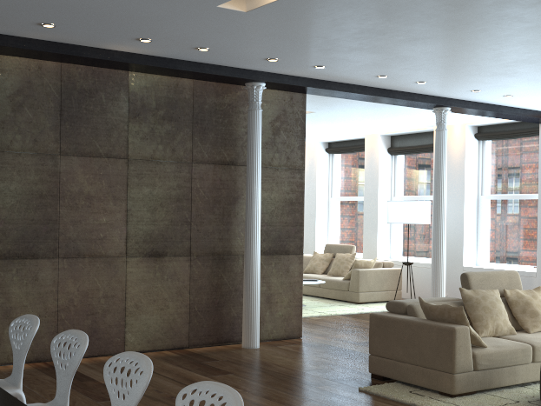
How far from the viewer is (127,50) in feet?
24.1

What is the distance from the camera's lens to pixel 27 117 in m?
7.25

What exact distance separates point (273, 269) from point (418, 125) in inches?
204

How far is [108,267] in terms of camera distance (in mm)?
7719

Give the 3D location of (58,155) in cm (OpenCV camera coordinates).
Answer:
(-206, -46, 743)

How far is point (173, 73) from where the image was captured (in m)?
7.92

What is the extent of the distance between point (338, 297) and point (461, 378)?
689cm

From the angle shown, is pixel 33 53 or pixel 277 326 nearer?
pixel 33 53

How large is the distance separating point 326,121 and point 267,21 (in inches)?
255

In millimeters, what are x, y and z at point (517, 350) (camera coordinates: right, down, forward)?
(2095, 1257, 6601)

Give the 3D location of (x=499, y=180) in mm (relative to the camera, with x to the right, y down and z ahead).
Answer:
(3732, -365, 12708)

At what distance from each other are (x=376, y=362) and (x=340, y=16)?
3.02 meters

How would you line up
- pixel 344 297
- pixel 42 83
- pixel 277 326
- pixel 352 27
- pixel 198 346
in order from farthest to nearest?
pixel 344 297, pixel 277 326, pixel 198 346, pixel 42 83, pixel 352 27

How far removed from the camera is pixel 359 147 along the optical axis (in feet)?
50.0

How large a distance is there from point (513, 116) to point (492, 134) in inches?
70.9

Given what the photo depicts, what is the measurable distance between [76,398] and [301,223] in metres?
3.95

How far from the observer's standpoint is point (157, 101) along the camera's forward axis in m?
8.05

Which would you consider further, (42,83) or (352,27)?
(42,83)

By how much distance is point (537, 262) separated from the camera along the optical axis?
11657 millimetres

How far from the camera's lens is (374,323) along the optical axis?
272 inches

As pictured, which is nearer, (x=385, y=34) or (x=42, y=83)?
(x=385, y=34)

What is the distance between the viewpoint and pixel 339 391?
252 inches

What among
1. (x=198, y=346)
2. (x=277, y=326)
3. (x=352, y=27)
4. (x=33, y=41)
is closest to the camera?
(x=352, y=27)
